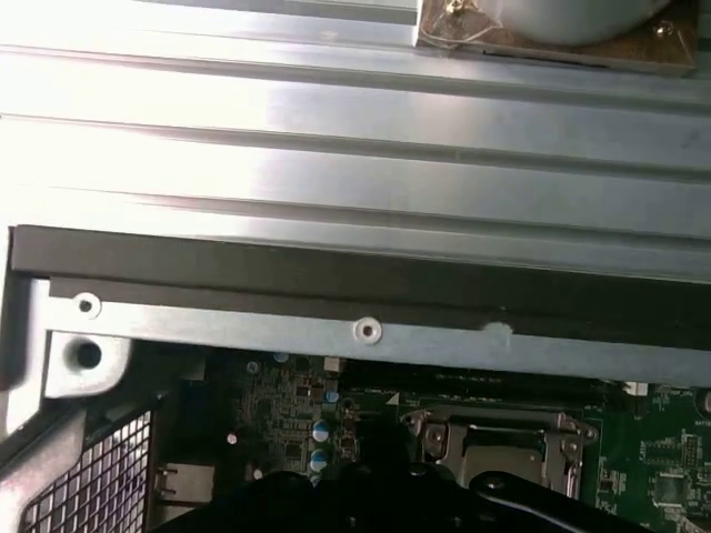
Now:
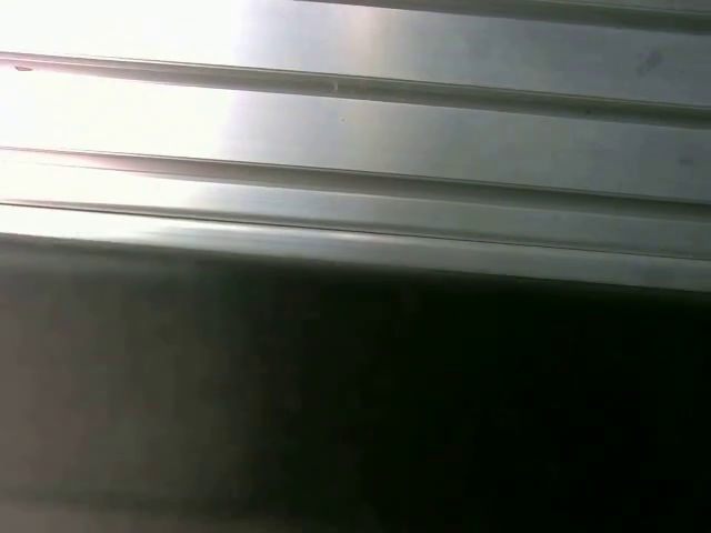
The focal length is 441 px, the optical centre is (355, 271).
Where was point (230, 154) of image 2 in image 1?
[379, 206]
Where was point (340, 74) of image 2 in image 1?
[461, 147]
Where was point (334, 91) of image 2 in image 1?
[457, 159]
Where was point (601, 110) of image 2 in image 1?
[654, 174]
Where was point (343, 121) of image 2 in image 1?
[464, 182]
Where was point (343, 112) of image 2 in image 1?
[464, 175]
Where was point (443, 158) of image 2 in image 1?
[538, 209]
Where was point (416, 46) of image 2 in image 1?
[517, 126]
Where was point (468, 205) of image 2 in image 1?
[557, 245]
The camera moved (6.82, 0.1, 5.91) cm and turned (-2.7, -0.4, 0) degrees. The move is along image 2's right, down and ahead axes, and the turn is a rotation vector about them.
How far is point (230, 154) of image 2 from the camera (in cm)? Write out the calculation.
Same point in image 1: (379, 206)
Lens distortion: small
Without the rotation = (379, 206) rotated by (2.7, 0.4, 0) degrees = (382, 185)
Shift in x = 382 − 230 = 152 px
Pixels from centre = 382 − 355 = 27 px
Depth = (focal length × move right − pixels from centre × move ahead) ÷ shift = (441 × 6.82 − 27 × 5.91) ÷ 152 = (3007.62 − 159.57) ÷ 152 = 2848.05 ÷ 152 = 18.7 cm
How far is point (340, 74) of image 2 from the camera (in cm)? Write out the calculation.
Same point in image 1: (461, 147)
Lens distortion: small
Without the rotation = (461, 147) rotated by (2.7, 0.4, 0) degrees = (466, 124)
Shift in x = 466 − 340 = 126 px
Pixels from centre = 466 − 355 = 111 px
Depth = (focal length × move right − pixels from centre × move ahead) ÷ shift = (441 × 6.82 − 111 × 5.91) ÷ 126 = (3007.62 − 656.01) ÷ 126 = 2351.61 ÷ 126 = 18.7 cm
